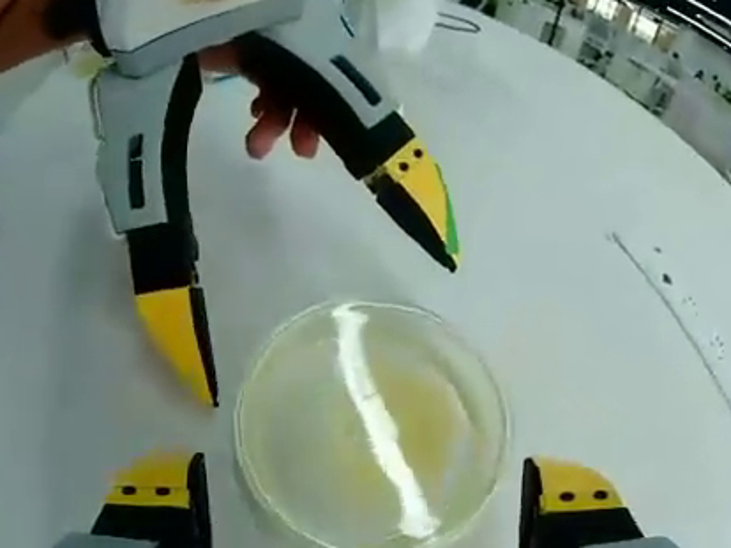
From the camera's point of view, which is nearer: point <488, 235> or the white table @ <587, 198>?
point <488, 235>
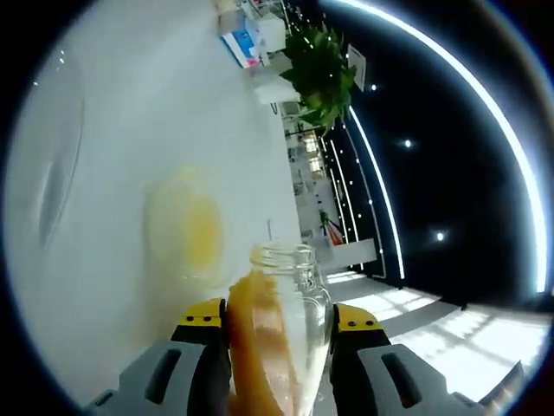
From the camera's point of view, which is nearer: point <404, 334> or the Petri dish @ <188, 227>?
the Petri dish @ <188, 227>
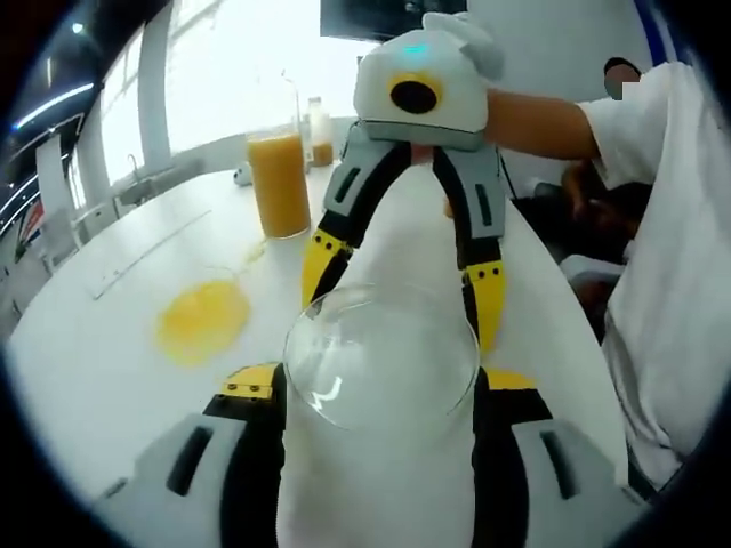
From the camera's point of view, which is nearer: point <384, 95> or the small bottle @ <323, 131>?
point <384, 95>
